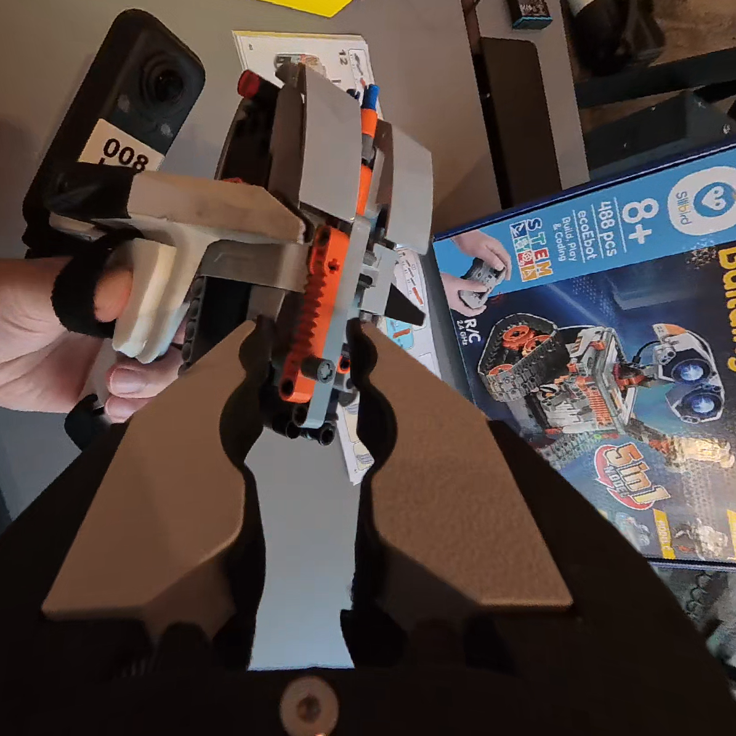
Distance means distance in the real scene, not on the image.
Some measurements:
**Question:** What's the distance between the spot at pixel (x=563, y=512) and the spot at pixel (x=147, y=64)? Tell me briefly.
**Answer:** Around 0.239 m.

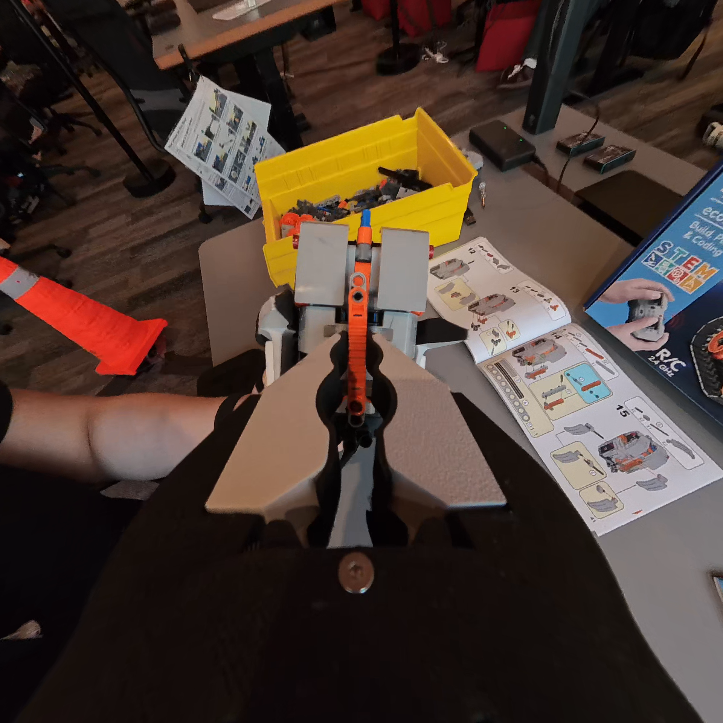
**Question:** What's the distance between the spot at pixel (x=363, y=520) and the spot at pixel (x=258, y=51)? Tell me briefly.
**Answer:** Around 1.634 m.

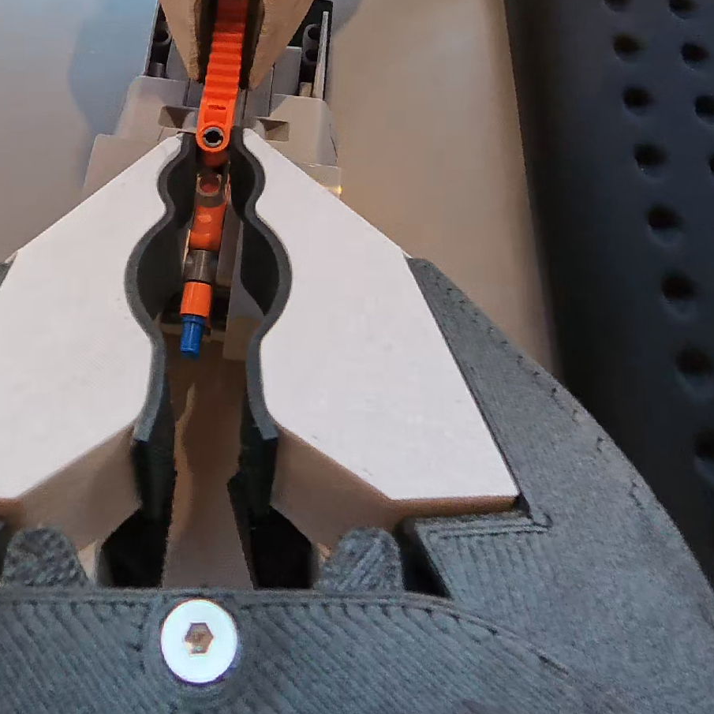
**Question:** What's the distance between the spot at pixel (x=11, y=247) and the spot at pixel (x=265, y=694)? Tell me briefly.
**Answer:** Around 0.178 m.

